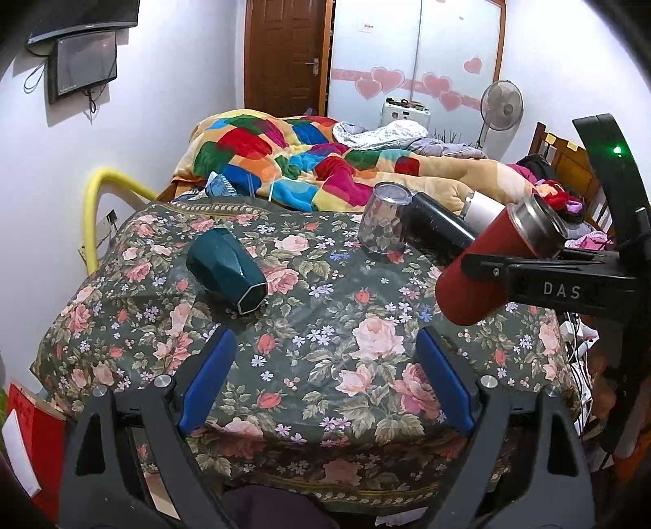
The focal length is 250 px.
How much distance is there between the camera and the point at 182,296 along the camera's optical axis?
0.317m

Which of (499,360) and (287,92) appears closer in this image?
(499,360)

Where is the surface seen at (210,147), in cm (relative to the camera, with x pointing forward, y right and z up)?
(67.9, -37.1, 36.5)

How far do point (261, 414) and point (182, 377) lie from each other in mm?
158

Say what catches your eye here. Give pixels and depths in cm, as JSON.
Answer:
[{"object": "flowered cloth", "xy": [326, 325], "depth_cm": 27.1}, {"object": "faceted teal cup", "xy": [228, 270], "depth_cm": 24.4}, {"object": "patchwork quilt", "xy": [285, 154], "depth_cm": 80.2}, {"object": "red flask", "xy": [473, 299], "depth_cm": 17.2}]

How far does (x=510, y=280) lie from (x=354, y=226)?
0.991 feet

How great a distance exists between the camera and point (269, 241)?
0.370 metres

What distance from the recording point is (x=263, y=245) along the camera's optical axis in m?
0.360

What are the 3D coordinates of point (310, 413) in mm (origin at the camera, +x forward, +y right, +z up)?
(202, -15, -140)

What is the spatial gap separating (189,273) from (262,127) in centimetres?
67.4

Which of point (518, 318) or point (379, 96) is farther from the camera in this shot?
point (379, 96)

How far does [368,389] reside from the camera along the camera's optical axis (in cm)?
22.0

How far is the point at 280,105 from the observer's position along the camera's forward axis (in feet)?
7.768

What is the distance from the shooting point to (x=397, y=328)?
10.62 inches

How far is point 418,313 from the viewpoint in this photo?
28.4cm

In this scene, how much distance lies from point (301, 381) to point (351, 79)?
2.221 metres

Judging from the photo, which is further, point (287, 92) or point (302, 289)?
point (287, 92)

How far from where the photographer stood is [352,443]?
18.6 centimetres
